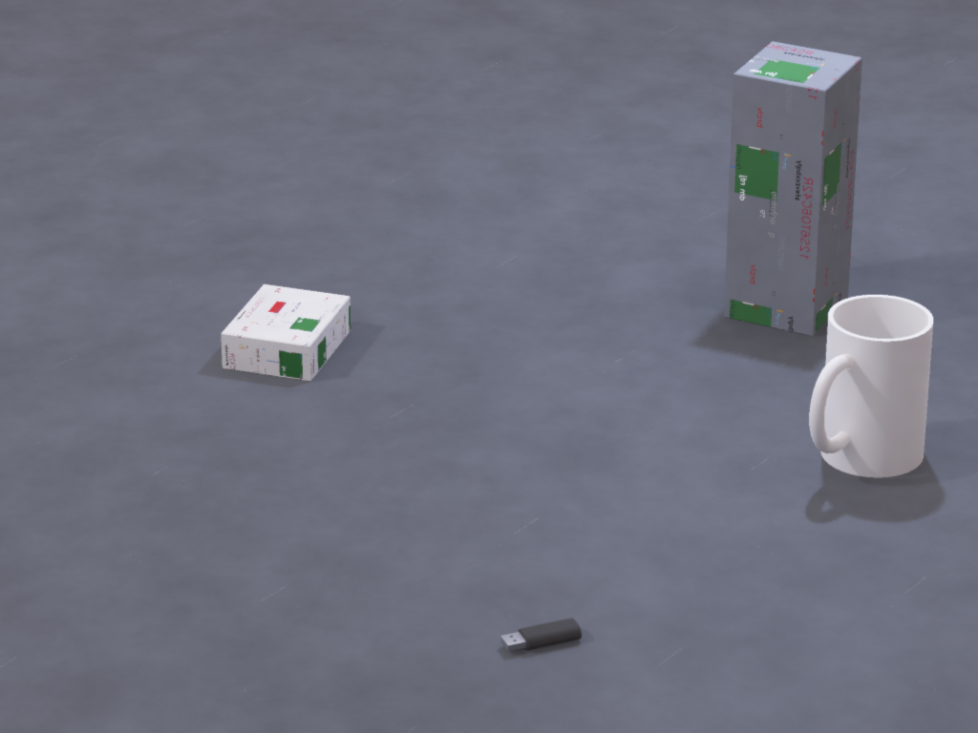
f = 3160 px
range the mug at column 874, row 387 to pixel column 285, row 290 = 1.5 feet
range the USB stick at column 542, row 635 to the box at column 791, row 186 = 1.6 feet
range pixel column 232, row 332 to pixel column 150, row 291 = 0.5 feet
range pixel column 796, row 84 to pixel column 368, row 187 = 1.5 feet
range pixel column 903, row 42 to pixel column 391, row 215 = 1.9 feet
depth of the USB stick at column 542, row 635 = 6.3 feet
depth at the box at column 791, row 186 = 7.4 feet
